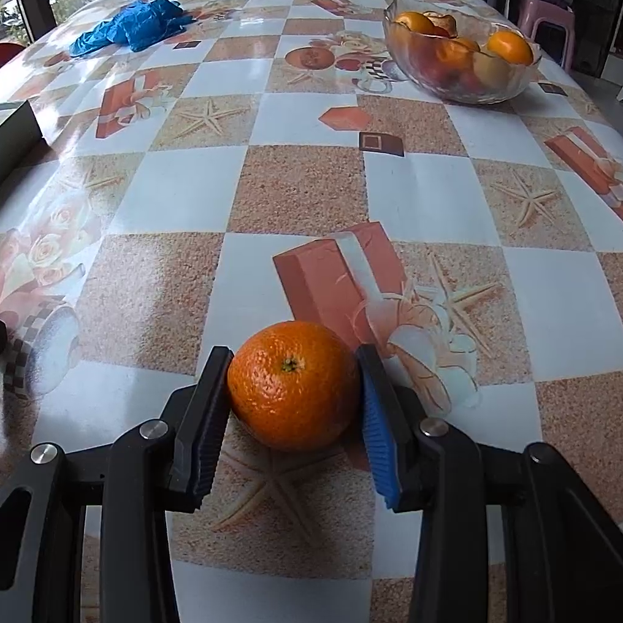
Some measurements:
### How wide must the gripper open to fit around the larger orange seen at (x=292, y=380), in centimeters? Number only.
3.5

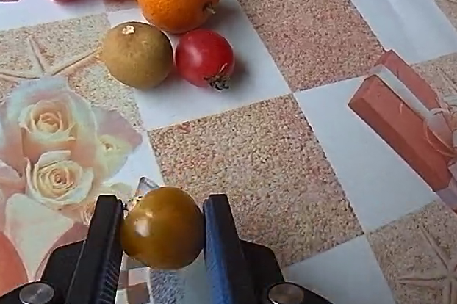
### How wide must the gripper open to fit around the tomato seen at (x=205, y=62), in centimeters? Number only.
2.3

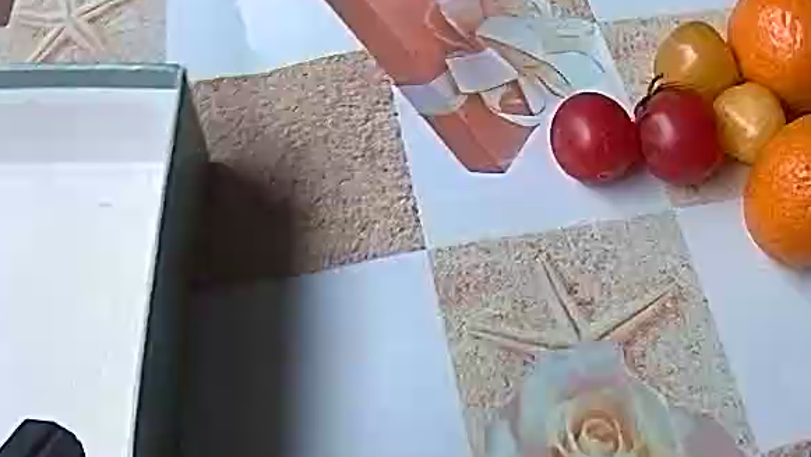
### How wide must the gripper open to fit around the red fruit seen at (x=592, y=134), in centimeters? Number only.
2.1

